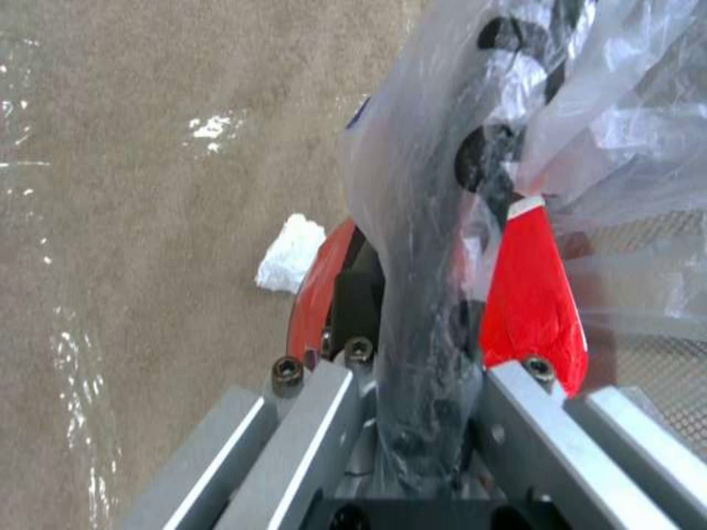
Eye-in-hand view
Input: what is distance of the point at (317, 189) to the camera
I need it in metres. Answer in JSON.
Output: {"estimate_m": 0.522}
Input: How far away from the viewer does the point at (26, 133) sit? I need it in metres. Answer in JSON.
Output: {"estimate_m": 0.400}
Input: If I drew a straight line from the point at (261, 337) to the point at (26, 133), how long would it be? I need it in metres. Answer in JSON.
Output: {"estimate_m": 0.312}
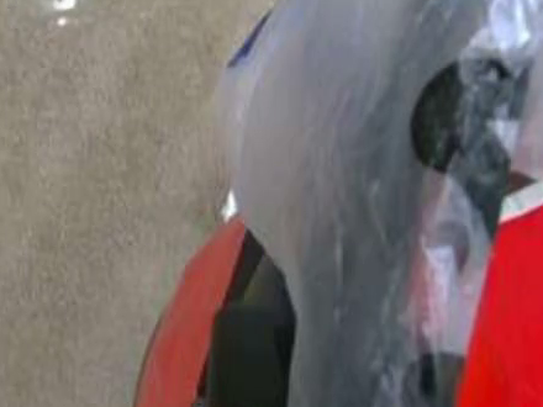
Input: what is distance of the point at (91, 364) to the camera
I need it in metres. Answer in JSON.
Output: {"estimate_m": 0.439}
Input: How far away from the viewer does the point at (137, 27) sit? I need it in metres. Answer in JSON.
Output: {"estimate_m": 0.508}
Input: If I drew a straight line from the point at (91, 364) to the point at (186, 109), how long would it be? I need it in metres. Answer in JSON.
Output: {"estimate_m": 0.176}
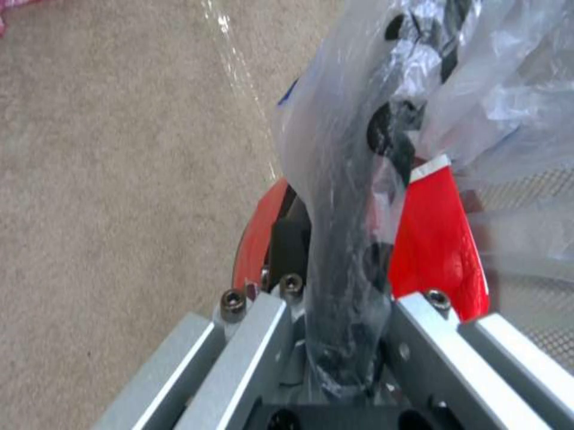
Input: what is distance of the point at (60, 283) to the camera
I need it in metres. Answer in JSON.
Output: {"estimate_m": 0.370}
Input: How far away from the viewer does the point at (42, 380) sit? I need it in metres. Answer in JSON.
Output: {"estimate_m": 0.345}
Input: If I drew a straight line from the point at (290, 24) to the point at (115, 42), how long would it be? I need it in metres. Answer in JSON.
Output: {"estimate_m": 0.323}
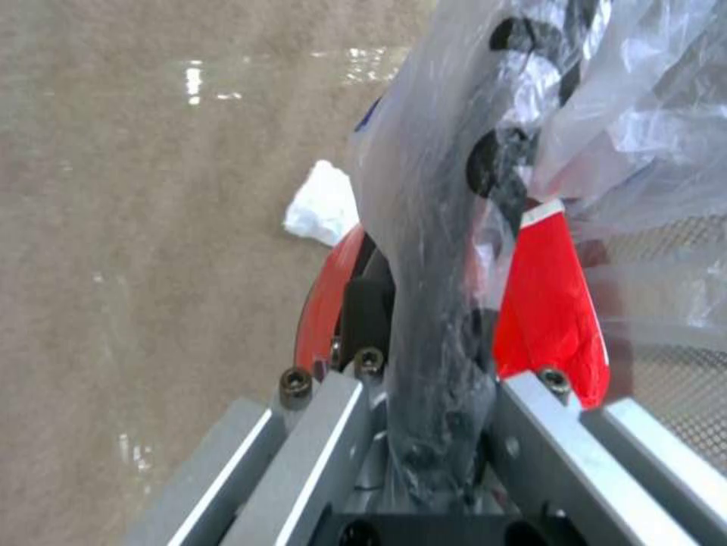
Input: what is distance of the point at (73, 340) to the camera
I need it in metres. Answer in JSON.
Output: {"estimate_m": 0.372}
Input: How far away from the viewer does the point at (184, 294) sit? I need it in metres. Answer in JSON.
Output: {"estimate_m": 0.418}
Input: If I drew a straight line from the point at (278, 295) to the point at (270, 301), how long would it be? I need it in metres. Answer in JSON.
Output: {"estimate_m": 0.011}
